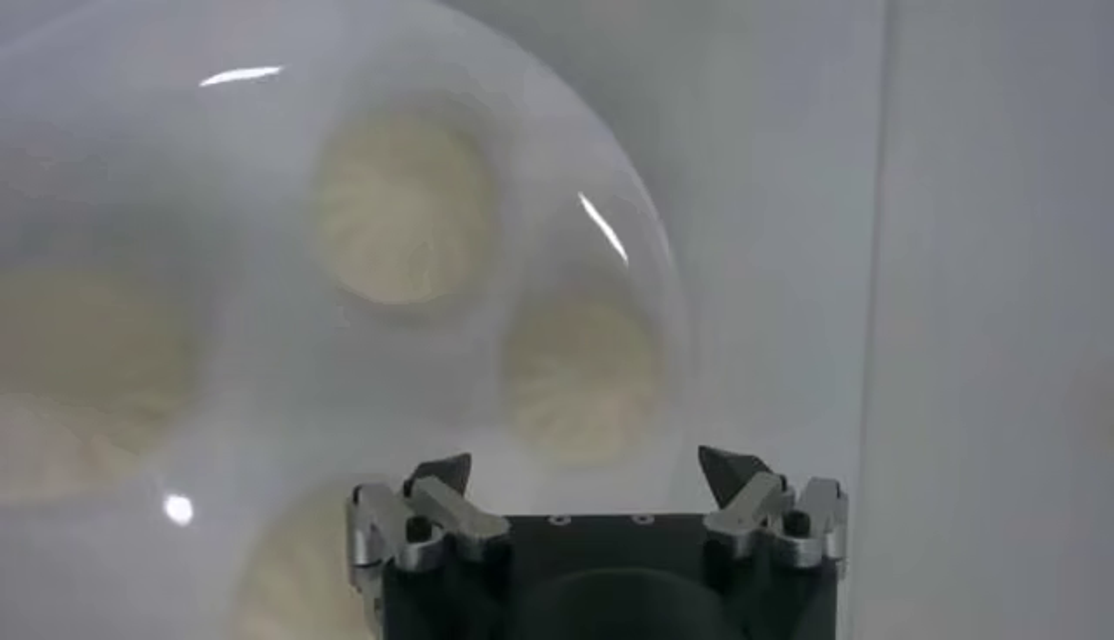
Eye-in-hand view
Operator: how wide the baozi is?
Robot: 8.3 cm.
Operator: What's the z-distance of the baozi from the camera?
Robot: 29.1 cm.
